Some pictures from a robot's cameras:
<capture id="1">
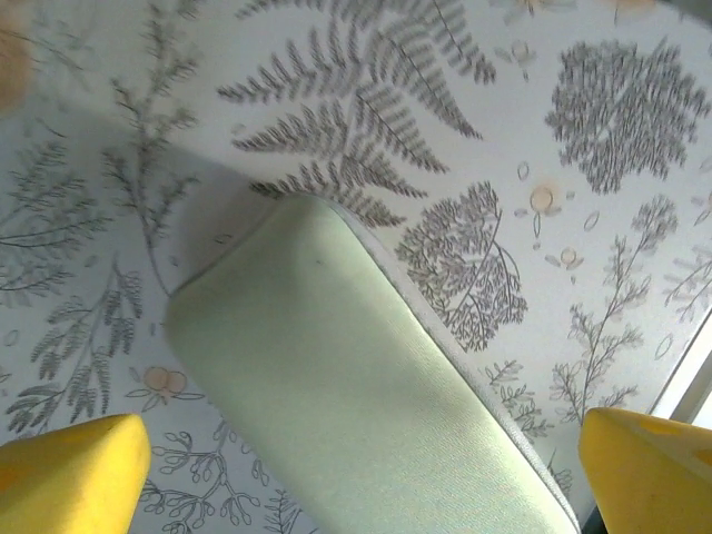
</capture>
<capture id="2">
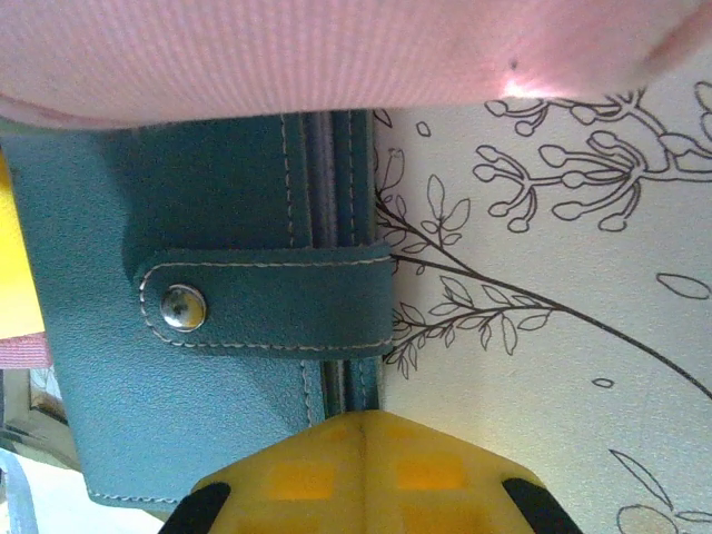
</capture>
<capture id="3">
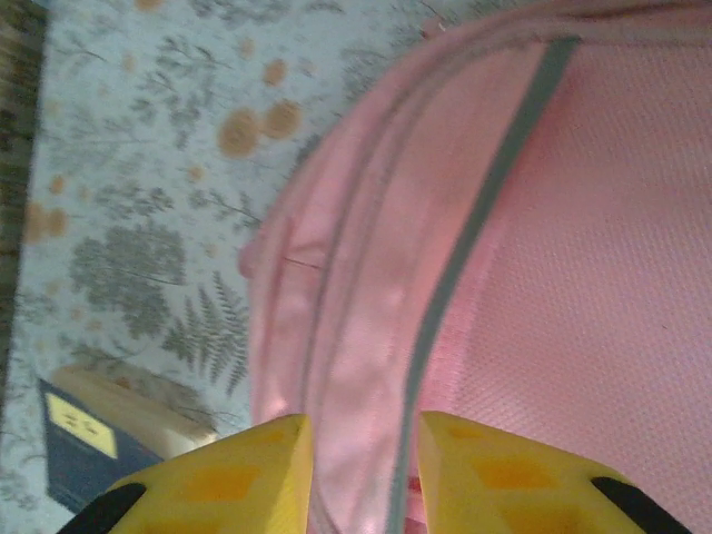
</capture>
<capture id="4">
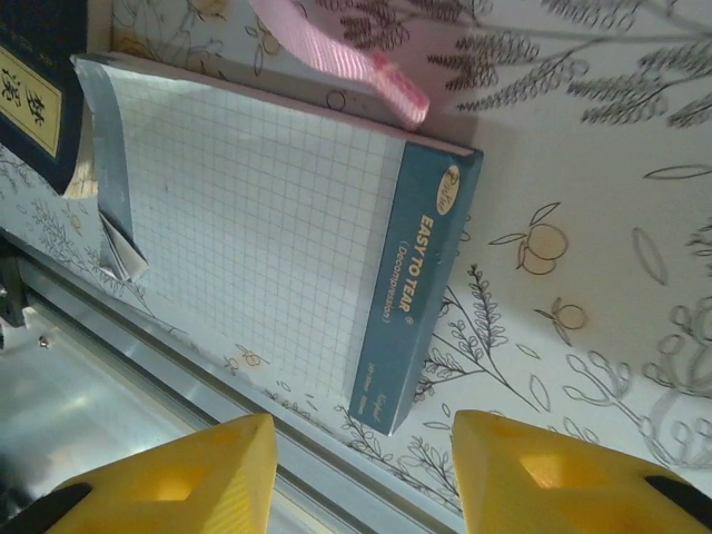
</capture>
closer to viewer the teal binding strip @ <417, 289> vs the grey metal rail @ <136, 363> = teal binding strip
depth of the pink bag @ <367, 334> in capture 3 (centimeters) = 16.4
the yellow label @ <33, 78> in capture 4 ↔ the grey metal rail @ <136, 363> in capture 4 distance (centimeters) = 15.5
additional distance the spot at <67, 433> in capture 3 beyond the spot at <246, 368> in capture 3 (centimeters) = 5.0
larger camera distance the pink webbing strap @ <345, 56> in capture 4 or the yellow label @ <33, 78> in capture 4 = yellow label
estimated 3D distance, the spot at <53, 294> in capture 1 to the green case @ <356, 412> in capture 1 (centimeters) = 13.4
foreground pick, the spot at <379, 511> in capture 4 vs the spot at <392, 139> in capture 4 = spot at <392, 139> in capture 4
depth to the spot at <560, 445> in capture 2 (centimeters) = 7.6
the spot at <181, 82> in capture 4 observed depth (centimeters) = 13.5
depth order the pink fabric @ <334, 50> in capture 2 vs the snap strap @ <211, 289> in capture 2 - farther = snap strap
